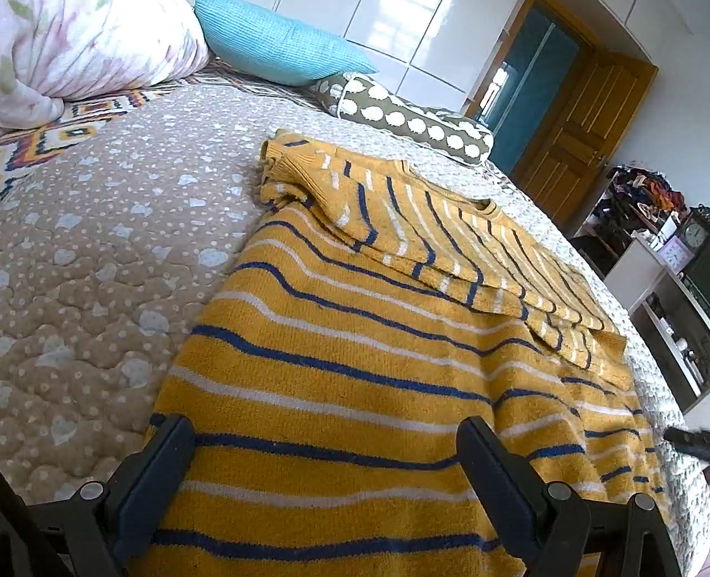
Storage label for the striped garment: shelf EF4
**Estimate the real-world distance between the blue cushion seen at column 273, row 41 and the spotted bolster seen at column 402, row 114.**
around 311 mm

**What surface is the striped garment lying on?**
It is lying on a bed covered with a patterned quilt.

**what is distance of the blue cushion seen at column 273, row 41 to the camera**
around 551 mm

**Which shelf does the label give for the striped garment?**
Shelf EF4

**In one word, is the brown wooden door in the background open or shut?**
Open

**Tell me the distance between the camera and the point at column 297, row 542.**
around 82 mm

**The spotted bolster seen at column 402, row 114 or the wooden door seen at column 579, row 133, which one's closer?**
the spotted bolster

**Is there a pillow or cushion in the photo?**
Yes, there is.

